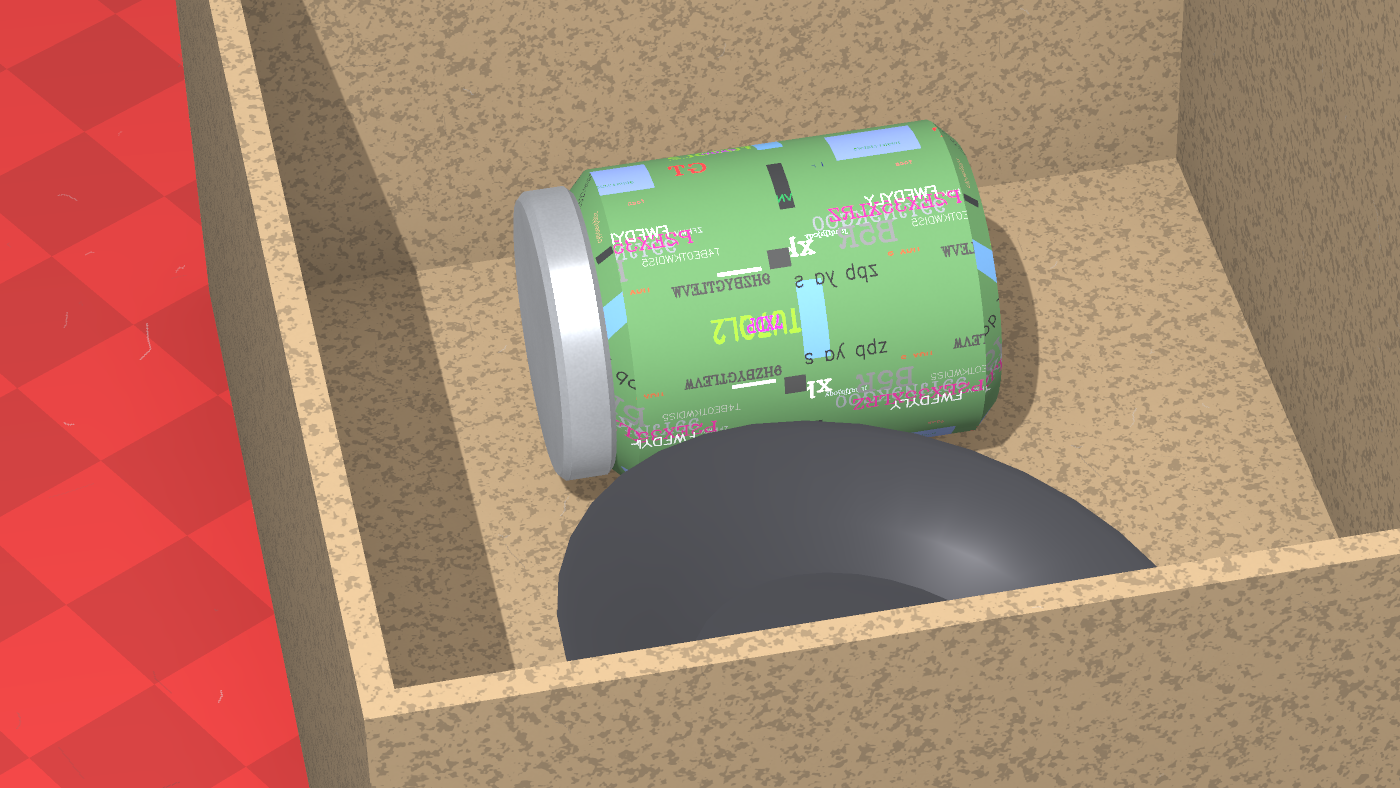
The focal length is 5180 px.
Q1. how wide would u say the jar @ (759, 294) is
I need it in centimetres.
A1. 8cm

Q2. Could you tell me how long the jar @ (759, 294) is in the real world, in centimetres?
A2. 14cm

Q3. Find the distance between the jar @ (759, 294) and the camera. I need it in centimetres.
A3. 140cm

